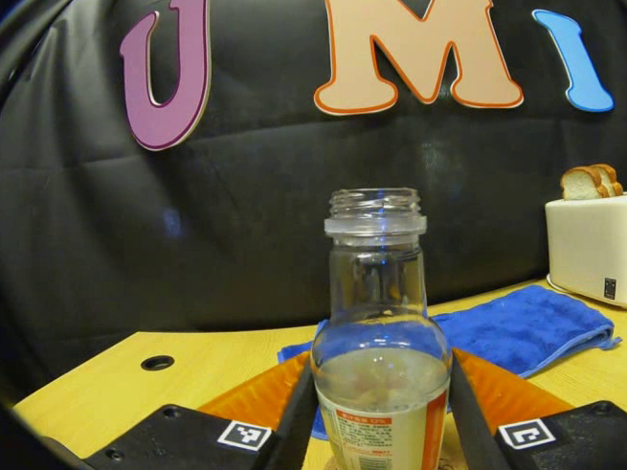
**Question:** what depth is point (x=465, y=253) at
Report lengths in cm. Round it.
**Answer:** 41 centimetres

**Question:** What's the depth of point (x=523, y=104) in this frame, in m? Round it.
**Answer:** 0.36 metres

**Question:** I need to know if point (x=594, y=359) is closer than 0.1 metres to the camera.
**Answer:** No

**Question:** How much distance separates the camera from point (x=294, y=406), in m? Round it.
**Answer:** 0.10 metres

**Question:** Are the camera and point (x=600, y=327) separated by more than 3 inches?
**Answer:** Yes

